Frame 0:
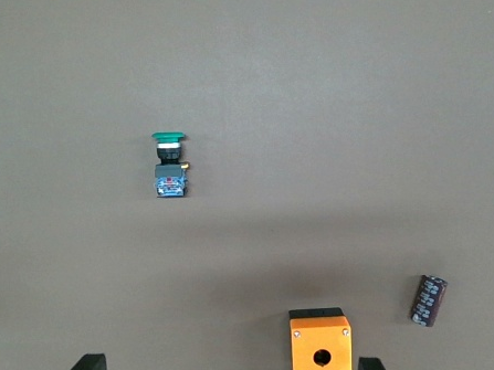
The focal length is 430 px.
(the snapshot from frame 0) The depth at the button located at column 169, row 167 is 20.6 inches.
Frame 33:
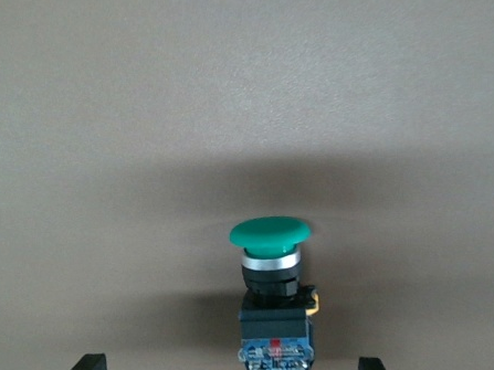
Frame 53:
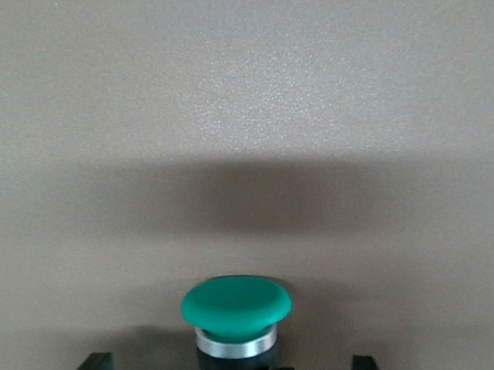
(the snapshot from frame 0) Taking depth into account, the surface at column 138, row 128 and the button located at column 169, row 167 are 2.8 inches apart.
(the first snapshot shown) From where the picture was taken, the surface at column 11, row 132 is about 22.0 inches away.
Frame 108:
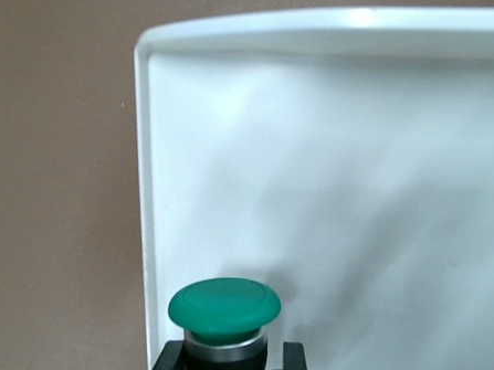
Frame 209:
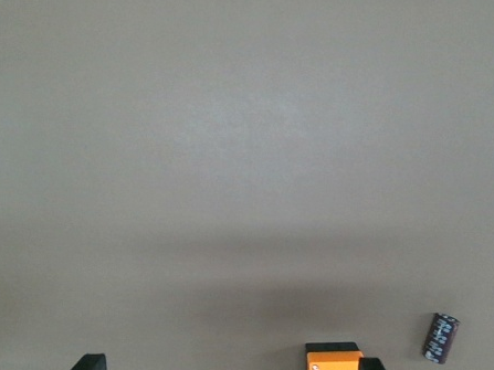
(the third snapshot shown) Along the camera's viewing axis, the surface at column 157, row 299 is 6.8 inches out.
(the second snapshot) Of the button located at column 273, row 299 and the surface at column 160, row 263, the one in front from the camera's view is the button located at column 273, row 299.
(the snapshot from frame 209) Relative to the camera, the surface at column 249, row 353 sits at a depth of 22.8 inches.
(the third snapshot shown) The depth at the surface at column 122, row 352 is 6.9 inches.
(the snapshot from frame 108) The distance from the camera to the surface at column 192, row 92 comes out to 8.0 inches.
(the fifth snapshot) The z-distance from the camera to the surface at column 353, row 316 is 22.5 inches.
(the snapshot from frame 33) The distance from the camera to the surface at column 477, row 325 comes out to 8.5 inches.
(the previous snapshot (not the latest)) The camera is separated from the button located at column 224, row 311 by 5.4 inches.
